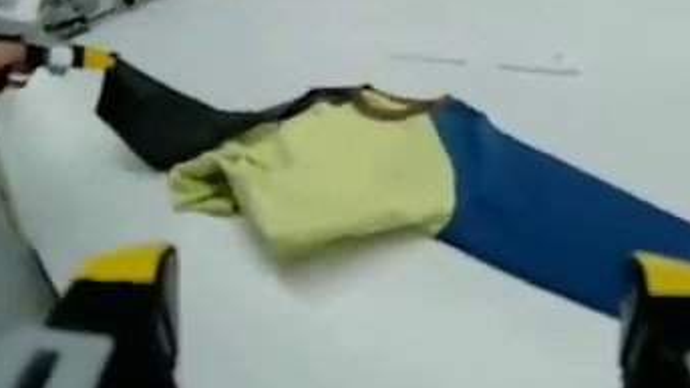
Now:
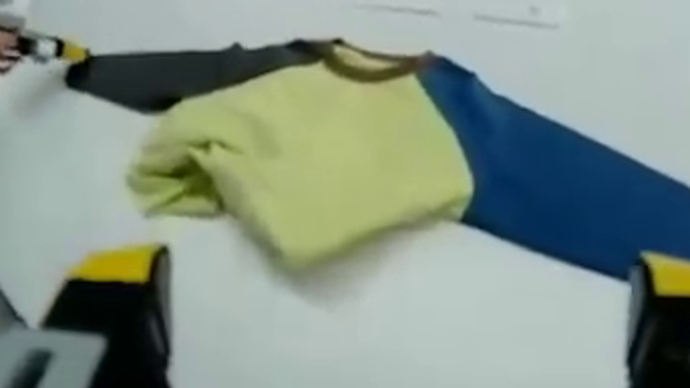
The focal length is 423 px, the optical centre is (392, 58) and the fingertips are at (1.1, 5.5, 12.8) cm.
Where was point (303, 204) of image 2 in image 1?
[297, 206]
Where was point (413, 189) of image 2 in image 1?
[399, 204]
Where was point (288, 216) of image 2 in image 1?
[280, 210]
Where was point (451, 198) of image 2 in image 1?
[432, 215]
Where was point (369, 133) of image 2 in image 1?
[374, 158]
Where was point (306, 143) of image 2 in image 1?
[316, 161]
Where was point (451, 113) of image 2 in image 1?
[453, 146]
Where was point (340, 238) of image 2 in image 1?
[321, 235]
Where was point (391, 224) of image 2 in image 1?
[373, 230]
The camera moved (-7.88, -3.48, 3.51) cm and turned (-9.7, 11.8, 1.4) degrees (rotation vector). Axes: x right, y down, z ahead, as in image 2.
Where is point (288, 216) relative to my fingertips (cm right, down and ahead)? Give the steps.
In image 1: (280, 210)
Lens distortion: small
Without the rotation = (280, 210) rotated by (9.7, -11.8, -1.4) degrees = (191, 145)
Parallax in x = 191 - 288 = -97 px
Pixels from centre = 191 - 392 = -201 px
Depth = (focal length · move right - pixels from centre · move ahead) / parallax = (423 · (-7.88) - (-201) · 3.51) / (-97) = (-3333.24 - (-705.51)) / (-97) = -2627.73 / (-97) = 27.1 cm
Right of the camera ≈ -7.1 cm
Down from the camera ≈ 10.8 cm
Offset = (right, down, depth) - fingertips = (-7.1, 10.8, 27.1) - (1.1, 5.5, 12.8) = (-8.2, 5.3, 14.3) cm
Would closing now pinch that exact spot? no
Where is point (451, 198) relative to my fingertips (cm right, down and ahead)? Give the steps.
In image 1: (432, 215)
Lens distortion: small
Without the rotation = (432, 215) rotated by (9.7, -11.8, -1.4) degrees = (347, 138)
Parallax in x = 347 - 451 = -104 px
Pixels from centre = 347 - 392 = -45 px
Depth = (focal length · move right - pixels from centre · move ahead) / parallax = (423 · (-7.88) - (-45) · 3.51) / (-104) = (-3333.24 - (-157.95)) / (-104) = -3175.29 / (-104) = 30.5 cm
Right of the camera ≈ 4.5 cm
Down from the camera ≈ 10.5 cm
Offset = (right, down, depth) - fingertips = (4.5, 10.5, 30.5) - (1.1, 5.5, 12.8) = (3.4, 5.0, 17.7) cm
Would closing now pinch that exact spot? no
